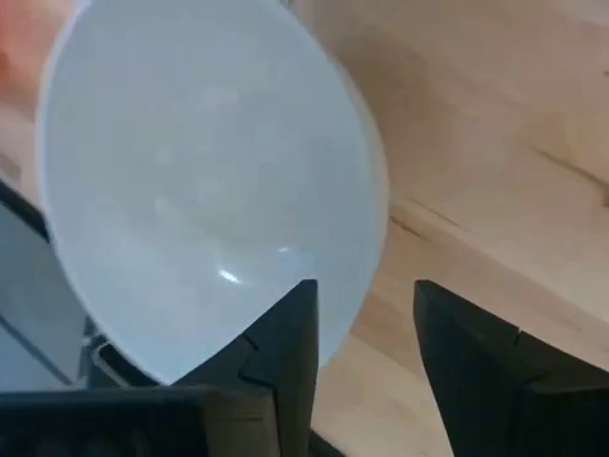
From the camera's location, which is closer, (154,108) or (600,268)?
(600,268)

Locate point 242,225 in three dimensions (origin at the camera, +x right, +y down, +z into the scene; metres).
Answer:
(-0.030, -0.002, 0.207)

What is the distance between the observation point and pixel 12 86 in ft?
1.011

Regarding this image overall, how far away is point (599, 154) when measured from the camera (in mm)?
138

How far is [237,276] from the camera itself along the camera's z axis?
8.16 inches

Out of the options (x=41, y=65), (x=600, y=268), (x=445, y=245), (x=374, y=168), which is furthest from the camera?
(x=41, y=65)

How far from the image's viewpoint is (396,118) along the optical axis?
0.173 metres

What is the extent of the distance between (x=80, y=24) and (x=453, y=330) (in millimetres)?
159

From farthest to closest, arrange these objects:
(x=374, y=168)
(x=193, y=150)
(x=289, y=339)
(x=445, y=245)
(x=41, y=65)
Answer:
(x=41, y=65), (x=193, y=150), (x=445, y=245), (x=374, y=168), (x=289, y=339)

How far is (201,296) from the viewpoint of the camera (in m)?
0.198

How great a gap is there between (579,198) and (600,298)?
0.129ft

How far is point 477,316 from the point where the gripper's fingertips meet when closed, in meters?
0.031

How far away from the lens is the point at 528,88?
5.70 inches

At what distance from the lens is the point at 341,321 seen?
12.8 centimetres

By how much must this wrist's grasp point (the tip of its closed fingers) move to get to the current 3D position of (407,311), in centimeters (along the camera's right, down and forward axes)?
(2.9, 2.0, 8.1)

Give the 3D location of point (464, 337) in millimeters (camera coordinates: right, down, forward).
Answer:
(30, 20, 75)

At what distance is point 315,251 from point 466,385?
0.393 ft

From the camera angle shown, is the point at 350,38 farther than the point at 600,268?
Yes

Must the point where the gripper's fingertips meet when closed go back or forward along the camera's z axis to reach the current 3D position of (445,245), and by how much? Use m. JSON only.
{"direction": "forward", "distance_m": 0.065}

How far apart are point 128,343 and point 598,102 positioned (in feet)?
0.664

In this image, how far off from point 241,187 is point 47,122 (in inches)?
3.21

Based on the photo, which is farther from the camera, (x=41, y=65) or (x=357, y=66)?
(x=41, y=65)

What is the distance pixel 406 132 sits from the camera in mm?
172

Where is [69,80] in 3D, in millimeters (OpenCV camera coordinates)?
(-90, -57, 165)

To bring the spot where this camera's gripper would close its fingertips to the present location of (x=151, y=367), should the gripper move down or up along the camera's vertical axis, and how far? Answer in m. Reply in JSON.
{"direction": "down", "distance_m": 0.038}

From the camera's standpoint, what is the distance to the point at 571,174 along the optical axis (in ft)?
0.471
